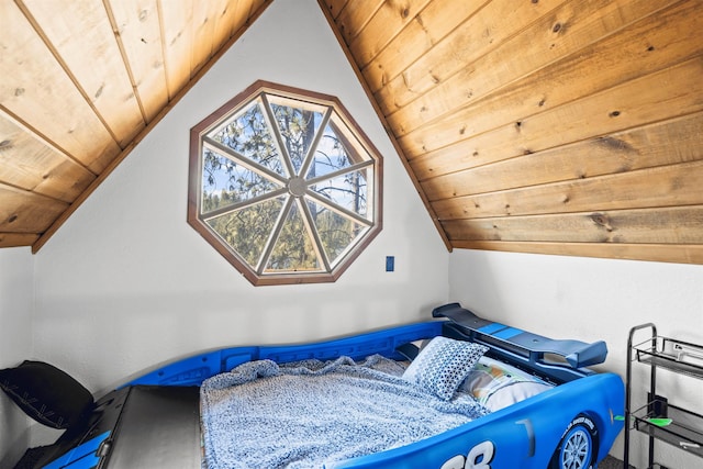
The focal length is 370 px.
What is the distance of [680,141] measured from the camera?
1.38 meters

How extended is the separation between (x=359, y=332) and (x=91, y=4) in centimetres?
228

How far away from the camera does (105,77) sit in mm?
1178

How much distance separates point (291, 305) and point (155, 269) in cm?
84

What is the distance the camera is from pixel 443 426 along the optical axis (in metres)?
1.72

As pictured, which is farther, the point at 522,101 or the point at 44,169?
the point at 522,101

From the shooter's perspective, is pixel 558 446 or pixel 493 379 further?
pixel 493 379

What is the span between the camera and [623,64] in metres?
1.35

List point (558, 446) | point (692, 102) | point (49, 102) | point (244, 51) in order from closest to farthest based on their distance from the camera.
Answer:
1. point (49, 102)
2. point (692, 102)
3. point (558, 446)
4. point (244, 51)

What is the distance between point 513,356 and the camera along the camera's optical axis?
2227mm

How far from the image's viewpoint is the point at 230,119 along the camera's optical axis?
7.63 feet

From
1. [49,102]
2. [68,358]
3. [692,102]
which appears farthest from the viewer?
[68,358]

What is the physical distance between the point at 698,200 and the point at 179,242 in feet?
8.08

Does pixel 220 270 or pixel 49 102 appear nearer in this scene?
pixel 49 102

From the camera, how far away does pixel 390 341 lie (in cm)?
262

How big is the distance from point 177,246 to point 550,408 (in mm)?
2032

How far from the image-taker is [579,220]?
195 centimetres

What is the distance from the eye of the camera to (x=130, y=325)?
79.0 inches

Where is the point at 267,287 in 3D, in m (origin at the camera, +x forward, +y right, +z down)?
(2.35, -0.54, 0.34)

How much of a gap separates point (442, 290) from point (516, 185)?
1167 mm

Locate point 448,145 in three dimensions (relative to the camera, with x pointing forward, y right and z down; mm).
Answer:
(2314, 610, -559)

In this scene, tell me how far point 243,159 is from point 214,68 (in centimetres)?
55

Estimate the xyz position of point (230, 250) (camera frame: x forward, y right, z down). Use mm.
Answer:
(2258, -744, 101)
